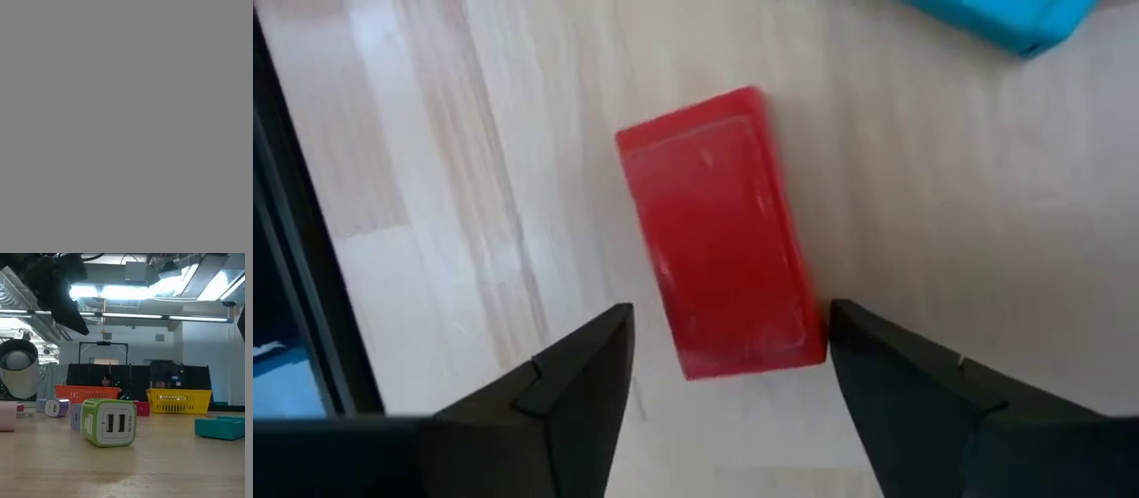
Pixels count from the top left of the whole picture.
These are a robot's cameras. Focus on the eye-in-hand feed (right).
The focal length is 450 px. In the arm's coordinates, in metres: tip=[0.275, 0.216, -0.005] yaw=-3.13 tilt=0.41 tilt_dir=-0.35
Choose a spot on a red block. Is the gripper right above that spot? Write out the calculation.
Red block: pixel (720, 234)
Going straight down, the gripper lands at: (737, 322)
Gap right in the picture ≈ 0.000 m
Gap up in the picture ≈ 0.025 m
Picture right, in the arm's axes = (cos(yaw), sin(yaw)) = (cos(-3.13), sin(-3.13)) = (-1.000, -0.012)
Picture up, in the arm's axes = (-sin(yaw), cos(yaw)) = (0.012, -1.000)
Move = gap right × picture right + gap up × picture up = 0.000 × (-1.000, -0.012) + 0.025 × (0.012, -1.000) = (0.000, -0.025) m
Target = tip + move = (0.275, 0.216) + (0.000, -0.025) = (0.275, 0.191) m
Length of the move = √(0.000² + (-0.025)²) = 0.025 m
Lined up (within 0.02 m)? 0.025 ≥ 0.02, so no
